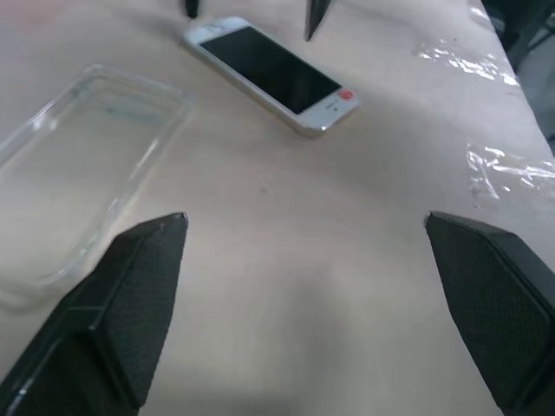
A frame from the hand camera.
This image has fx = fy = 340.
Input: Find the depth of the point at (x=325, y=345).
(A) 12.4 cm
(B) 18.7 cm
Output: A
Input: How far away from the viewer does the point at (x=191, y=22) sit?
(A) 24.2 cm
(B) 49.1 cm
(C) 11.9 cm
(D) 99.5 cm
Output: A
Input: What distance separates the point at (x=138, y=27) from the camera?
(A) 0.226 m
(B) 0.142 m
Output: A
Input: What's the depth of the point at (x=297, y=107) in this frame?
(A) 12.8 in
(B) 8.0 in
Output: B
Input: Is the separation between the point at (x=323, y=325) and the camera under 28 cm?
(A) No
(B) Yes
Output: B
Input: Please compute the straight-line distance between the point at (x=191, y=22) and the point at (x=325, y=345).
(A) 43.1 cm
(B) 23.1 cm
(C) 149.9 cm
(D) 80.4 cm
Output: B
